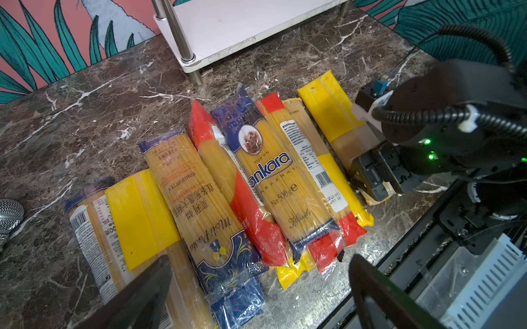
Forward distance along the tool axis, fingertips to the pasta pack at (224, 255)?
Roughly 10.2 centimeters.
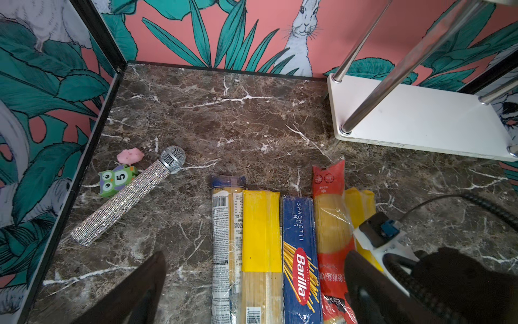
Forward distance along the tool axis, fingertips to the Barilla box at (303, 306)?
Roughly 10.7 centimeters.
